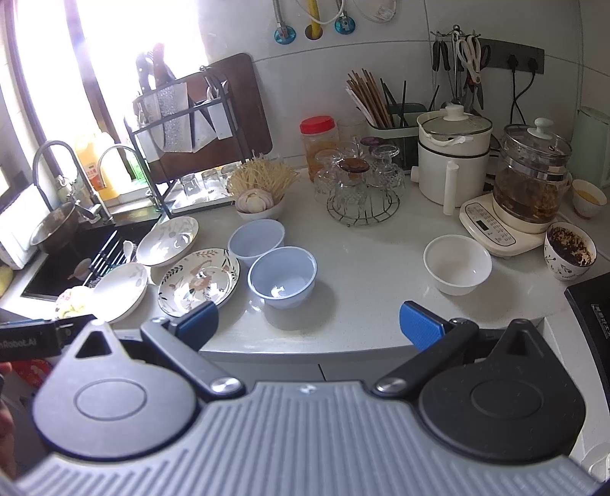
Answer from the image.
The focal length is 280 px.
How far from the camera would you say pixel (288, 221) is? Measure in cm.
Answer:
65.6 centimetres
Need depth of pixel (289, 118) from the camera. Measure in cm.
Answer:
75.3 centimetres
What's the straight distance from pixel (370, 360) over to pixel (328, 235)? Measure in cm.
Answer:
28.4 centimetres
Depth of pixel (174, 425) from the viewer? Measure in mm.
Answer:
39 millimetres
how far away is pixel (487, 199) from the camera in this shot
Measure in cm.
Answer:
52.6 centimetres
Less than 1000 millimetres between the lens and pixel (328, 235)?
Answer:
yes
